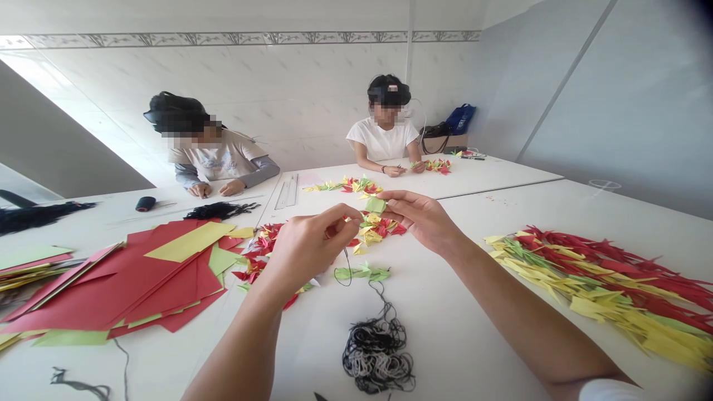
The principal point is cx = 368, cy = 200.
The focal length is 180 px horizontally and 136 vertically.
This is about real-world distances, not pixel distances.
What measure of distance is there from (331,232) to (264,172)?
0.889 meters

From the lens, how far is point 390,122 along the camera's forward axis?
3.629 feet

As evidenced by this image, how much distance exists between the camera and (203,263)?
44.5cm

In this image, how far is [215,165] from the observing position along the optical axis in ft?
3.167

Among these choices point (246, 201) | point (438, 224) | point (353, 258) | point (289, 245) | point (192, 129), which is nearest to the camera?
point (289, 245)

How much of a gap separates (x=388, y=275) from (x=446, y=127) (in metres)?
2.169

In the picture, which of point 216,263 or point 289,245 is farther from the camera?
point 216,263

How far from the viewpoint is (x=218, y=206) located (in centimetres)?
64.6

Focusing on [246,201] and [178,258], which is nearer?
[178,258]

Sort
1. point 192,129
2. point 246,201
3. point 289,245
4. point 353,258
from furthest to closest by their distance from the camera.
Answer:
point 192,129, point 246,201, point 353,258, point 289,245

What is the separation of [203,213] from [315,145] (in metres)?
1.577

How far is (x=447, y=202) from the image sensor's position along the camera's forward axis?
2.200 ft

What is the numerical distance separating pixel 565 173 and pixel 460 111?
1.158m

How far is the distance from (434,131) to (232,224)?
82.97 inches

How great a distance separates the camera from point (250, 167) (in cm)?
101.0

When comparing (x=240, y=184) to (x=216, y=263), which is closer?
(x=216, y=263)

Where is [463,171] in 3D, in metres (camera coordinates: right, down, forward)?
(0.466, -0.188, 0.862)

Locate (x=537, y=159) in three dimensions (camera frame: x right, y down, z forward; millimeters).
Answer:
(1336, -437, 1383)

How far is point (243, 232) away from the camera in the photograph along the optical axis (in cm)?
54.4

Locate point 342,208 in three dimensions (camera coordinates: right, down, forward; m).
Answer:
(-0.029, 0.012, 0.202)

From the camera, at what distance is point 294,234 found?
0.582ft

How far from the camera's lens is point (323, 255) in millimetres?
186

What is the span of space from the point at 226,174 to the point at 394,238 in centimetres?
109.0
